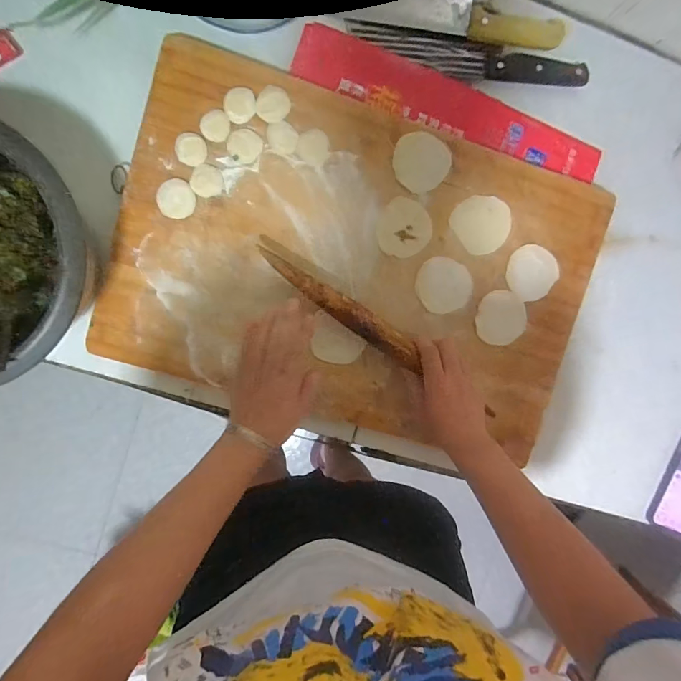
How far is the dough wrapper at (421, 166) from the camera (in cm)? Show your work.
Opposite edges: (421, 131), (421, 194)
Actual size parallel to the image plane ~ 7.5 cm
Size in pixels = 194 - 131 = 63 px
Focal length ~ 410 px
Distance from the camera = focal length * actual size / size in pixels = 410 * 7.5 / 63 = 48.8 cm
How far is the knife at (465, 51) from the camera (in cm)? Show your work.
Opposite edges: (347, 31), (586, 85)
Actual size parallel to the image plane ~ 29.9 cm
Size in pixels = sqrt((586 - 347)**2 + (85 - 31)**2) = 245 px
Distance from the camera = focal length * actual size / size in pixels = 410 * 29.9 / 245 = 50.0 cm
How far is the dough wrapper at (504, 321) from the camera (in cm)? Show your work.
Opposite edges: (500, 289), (500, 346)
Actual size parallel to the image plane ~ 7.1 cm
Size in pixels = 346 - 289 = 57 px
Distance from the camera = focal length * actual size / size in pixels = 410 * 7.1 / 57 = 51.1 cm
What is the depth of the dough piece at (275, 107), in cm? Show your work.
Opposite edges: (273, 86), (273, 123)
Actual size parallel to the image plane ~ 4.3 cm
Size in pixels = 123 - 86 = 37 px
Distance from the camera = focal length * actual size / size in pixels = 410 * 4.3 / 37 = 47.6 cm
